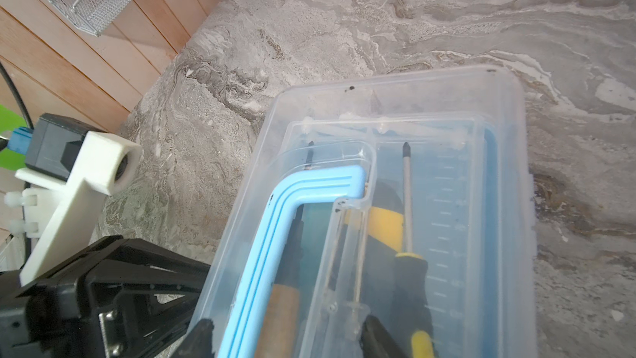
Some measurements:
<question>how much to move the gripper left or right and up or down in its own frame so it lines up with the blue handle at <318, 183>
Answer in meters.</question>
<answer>To line the gripper up with the blue handle at <318, 183> in its own frame, it should move 0.021 meters to the right and 0.022 meters up.</answer>
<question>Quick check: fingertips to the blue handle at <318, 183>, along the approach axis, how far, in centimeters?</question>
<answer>The along-axis distance from the fingertips to the blue handle at <318, 183> works out to 7.2 centimeters.</answer>
